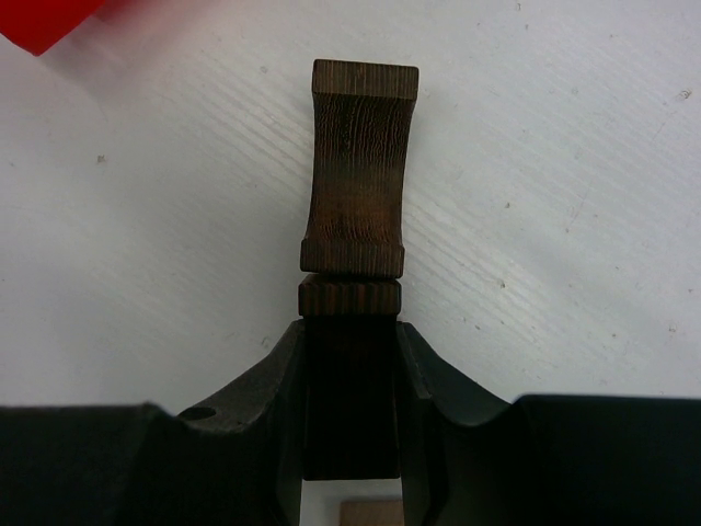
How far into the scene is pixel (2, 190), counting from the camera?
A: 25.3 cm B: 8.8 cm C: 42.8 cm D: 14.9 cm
D

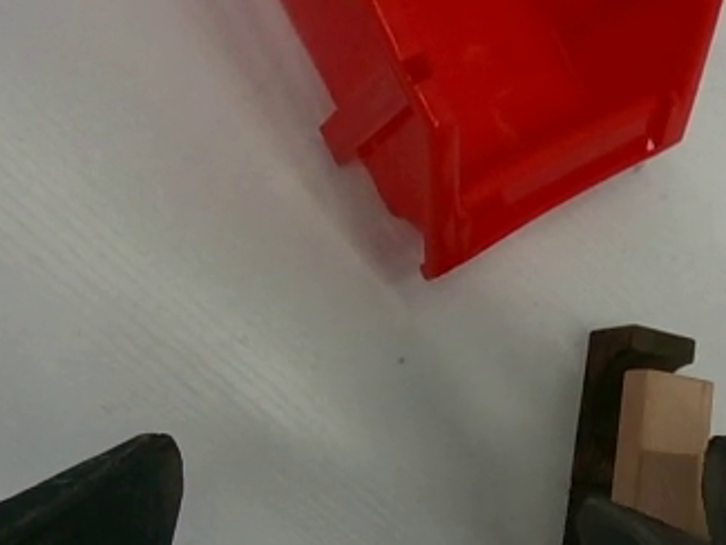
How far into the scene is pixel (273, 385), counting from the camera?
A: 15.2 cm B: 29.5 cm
B

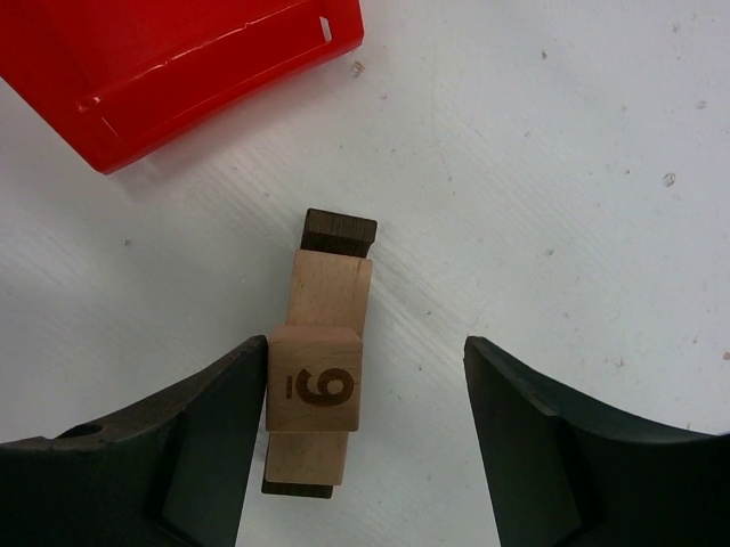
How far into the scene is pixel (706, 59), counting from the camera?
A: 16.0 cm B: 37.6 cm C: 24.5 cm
C

